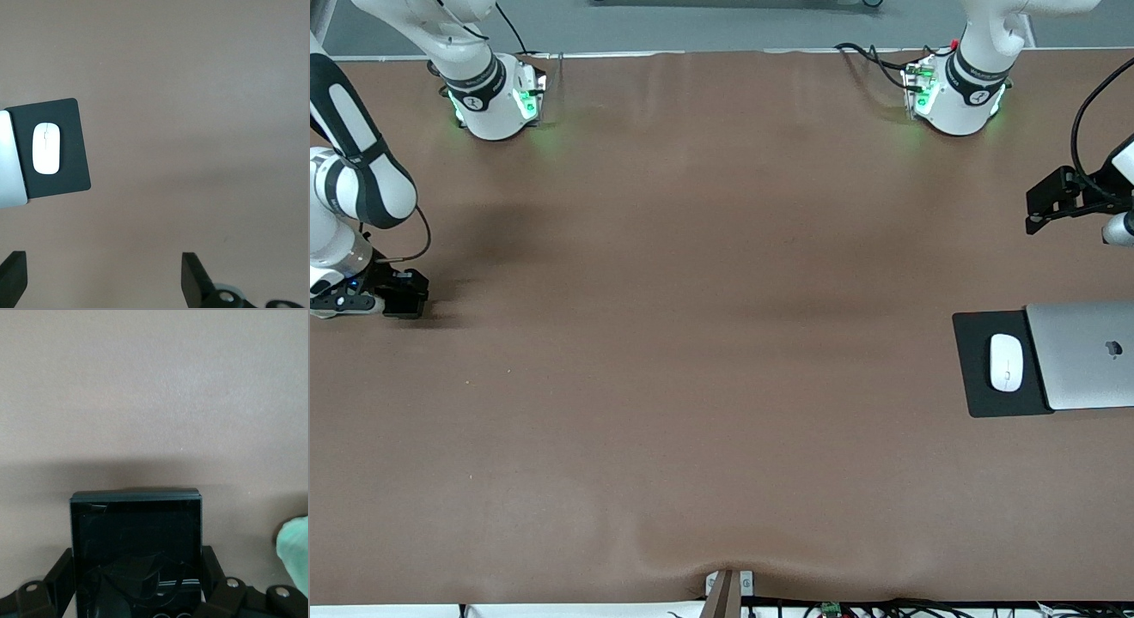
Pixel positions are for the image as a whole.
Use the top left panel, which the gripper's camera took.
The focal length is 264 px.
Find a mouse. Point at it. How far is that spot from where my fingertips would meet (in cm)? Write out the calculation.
Where the fingertips would meet: at (103, 265), depth ~ 16.4 cm
Mouse: at (47, 147), depth ~ 56.7 cm
Ahead = object depth - fingertip depth = 56.7 - 16.4 = 40.3 cm
Right of the fingertips ~ -14.7 cm
Down from the fingertips ~ -10.3 cm
Distance = sqrt(ahead**2 + right**2 + down**2) = sqrt(40.3**2 + (-14.7)**2 + (-10.3)**2) = 44.1 cm
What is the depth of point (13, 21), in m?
0.542
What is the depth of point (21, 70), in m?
0.558
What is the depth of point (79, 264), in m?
0.636
